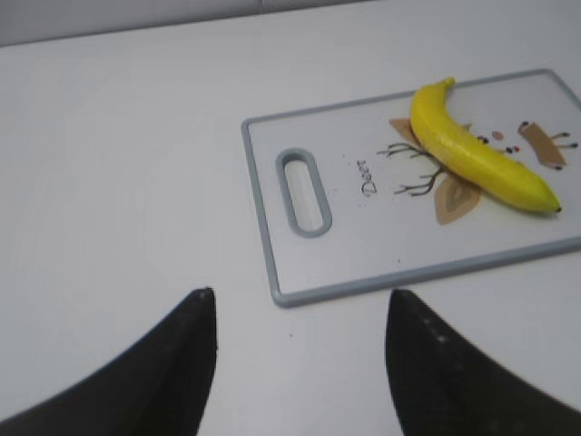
The spot at (153, 84) closer than the spot at (379, 244)? no
The spot at (161, 123) closer than the spot at (354, 19)? yes
The spot at (355, 105) — depth in mm? Tell me briefly. 503 millimetres from the camera.
What depth would a depth sensor at the camera report for the spot at (444, 113) in mm? Answer in a sentence. It's 443 millimetres away.
i need the depth for the spot at (71, 147)
Report lengths in mm. Tell me briefly. About 494 millimetres from the camera.
Distance, the spot at (444, 113) to the spot at (379, 244) in mm? Answer in a sentence. My estimate is 153 millimetres.
What's the straight distance from the spot at (161, 123) over to the spot at (355, 105) in mm? Answer in a sentence. It's about 222 millimetres.
How far apart, point to point, are the spot at (354, 19) and the spot at (153, 84) in mm? Answer in a sentence. The distance is about 282 millimetres.
